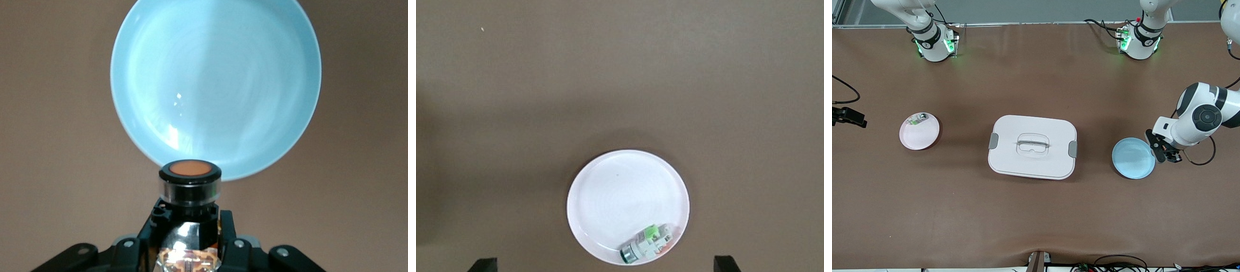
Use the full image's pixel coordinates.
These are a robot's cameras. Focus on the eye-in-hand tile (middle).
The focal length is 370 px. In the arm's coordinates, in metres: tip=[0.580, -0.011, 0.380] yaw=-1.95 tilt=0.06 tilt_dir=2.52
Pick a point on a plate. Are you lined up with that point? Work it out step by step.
Plate: pixel (620, 196)
Where the gripper would land: (623, 126)
Offset right in the image ~ -0.006 m
Offset up in the image ~ -0.109 m
Image right, in the arm's axes = (cos(yaw), sin(yaw)) = (cos(-1.95), sin(-1.95)) = (-0.370, -0.929)
Image up, in the arm's axes = (-sin(yaw), cos(yaw)) = (0.929, -0.370)
Move = offset right * image right + offset up * image up = -0.006 * (-0.370, -0.929) + (-0.109) * (0.929, -0.370) = (-0.099, 0.046) m
Target = tip + move = (0.580, -0.011) + (-0.099, 0.046) = (0.481, 0.035) m
Distance to move = sqrt((-0.099)**2 + 0.046**2) = 0.109 m
Lined up (within 0.02 m)? 0.109 >= 0.02, so no
